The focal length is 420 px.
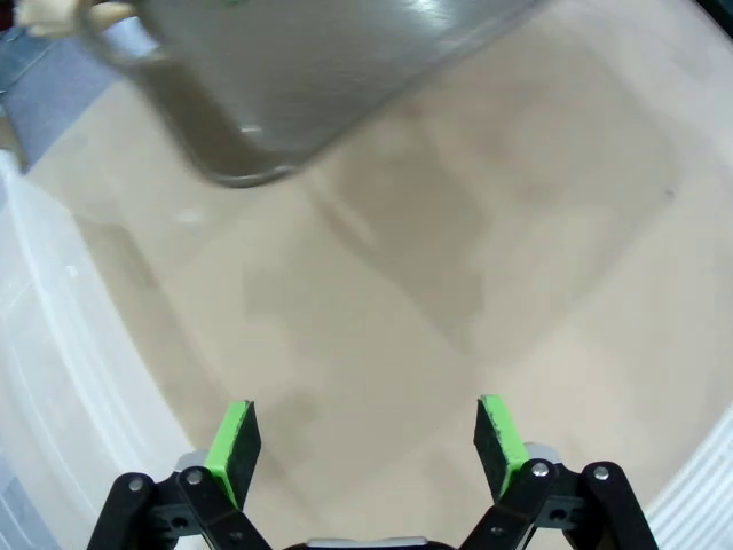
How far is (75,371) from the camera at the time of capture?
0.179m

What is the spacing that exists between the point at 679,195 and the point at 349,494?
1.119 ft

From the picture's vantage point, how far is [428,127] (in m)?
0.282

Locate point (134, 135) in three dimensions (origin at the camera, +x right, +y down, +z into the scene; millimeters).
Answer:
(-198, -124, 301)

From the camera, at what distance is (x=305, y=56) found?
11.69 inches

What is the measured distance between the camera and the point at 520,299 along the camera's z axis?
26.5 cm

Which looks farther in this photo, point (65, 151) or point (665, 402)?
point (65, 151)

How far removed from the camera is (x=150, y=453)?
0.630 ft

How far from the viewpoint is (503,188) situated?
0.273 metres

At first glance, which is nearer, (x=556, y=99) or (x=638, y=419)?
(x=638, y=419)

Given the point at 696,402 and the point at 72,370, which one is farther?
the point at 696,402

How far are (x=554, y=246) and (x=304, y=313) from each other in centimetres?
17.8

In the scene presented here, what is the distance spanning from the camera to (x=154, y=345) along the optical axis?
0.909 ft

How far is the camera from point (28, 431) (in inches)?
10.96

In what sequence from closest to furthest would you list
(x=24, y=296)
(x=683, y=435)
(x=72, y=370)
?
1. (x=72, y=370)
2. (x=683, y=435)
3. (x=24, y=296)

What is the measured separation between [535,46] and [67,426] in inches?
20.11

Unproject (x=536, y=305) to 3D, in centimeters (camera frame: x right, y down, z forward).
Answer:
(11.5, 1.6, 26.3)

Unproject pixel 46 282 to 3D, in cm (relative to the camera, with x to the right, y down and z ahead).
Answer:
(-18.6, 0.1, 19.0)

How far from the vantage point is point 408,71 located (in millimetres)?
289

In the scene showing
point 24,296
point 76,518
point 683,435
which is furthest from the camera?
point 24,296

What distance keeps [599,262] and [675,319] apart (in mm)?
82

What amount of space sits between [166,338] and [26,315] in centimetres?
16.8

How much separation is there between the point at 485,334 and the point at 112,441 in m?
0.232
